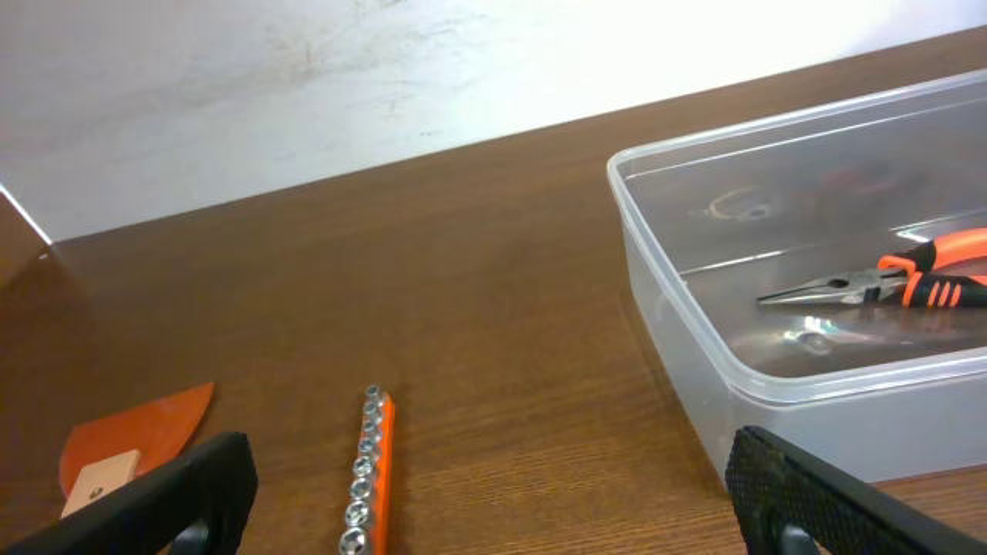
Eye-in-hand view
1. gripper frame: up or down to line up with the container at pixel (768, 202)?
Down
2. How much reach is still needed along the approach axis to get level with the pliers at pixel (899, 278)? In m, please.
0.193 metres
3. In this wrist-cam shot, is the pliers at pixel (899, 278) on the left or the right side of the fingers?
Right
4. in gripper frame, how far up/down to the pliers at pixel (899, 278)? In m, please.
0.056 metres down
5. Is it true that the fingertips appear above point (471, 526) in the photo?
Yes
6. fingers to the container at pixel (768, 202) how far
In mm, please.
296 millimetres
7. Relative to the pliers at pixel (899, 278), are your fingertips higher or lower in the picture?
Lower
